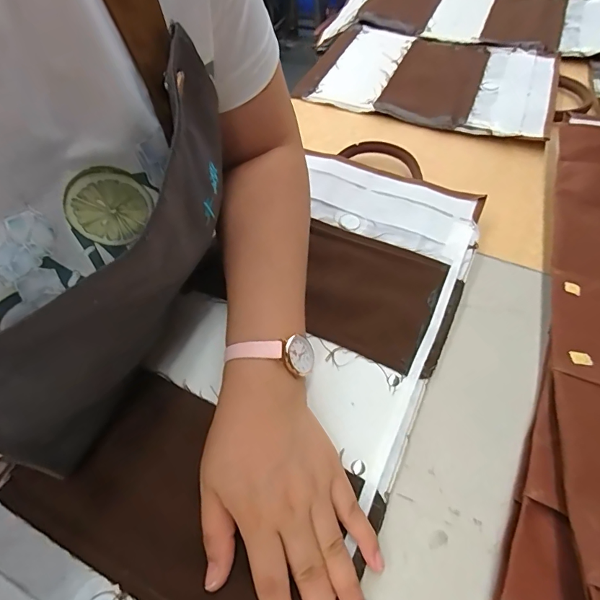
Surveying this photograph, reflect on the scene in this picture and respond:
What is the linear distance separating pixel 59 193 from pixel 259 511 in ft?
0.673

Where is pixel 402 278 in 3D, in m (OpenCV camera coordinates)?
(0.096, -0.021, 0.393)

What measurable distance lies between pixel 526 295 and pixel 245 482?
0.295m

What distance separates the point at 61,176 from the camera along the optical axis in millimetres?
197

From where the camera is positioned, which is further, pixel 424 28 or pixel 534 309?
pixel 424 28

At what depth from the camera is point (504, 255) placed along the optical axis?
0.413 metres

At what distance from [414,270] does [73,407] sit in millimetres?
297

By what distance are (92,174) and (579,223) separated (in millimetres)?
423

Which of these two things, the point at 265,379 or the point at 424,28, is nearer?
the point at 265,379

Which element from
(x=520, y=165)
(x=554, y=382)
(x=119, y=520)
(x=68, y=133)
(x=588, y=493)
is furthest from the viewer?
(x=520, y=165)

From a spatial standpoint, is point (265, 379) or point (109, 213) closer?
point (109, 213)

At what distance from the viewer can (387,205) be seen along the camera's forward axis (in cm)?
43.7

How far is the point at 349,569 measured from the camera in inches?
9.99

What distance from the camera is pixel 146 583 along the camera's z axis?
0.826ft

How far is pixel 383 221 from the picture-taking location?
0.430m

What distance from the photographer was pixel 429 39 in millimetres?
693

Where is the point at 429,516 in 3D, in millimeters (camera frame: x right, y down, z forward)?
(86, 144, 278)

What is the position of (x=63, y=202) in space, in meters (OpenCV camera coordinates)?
(-0.114, -0.047, 0.201)

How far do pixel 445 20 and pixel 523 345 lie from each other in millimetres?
671

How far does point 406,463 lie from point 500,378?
0.340 feet

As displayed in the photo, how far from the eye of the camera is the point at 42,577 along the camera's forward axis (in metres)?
0.250

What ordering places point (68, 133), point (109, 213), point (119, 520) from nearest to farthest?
point (68, 133), point (109, 213), point (119, 520)

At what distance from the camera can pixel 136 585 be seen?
25.1 centimetres
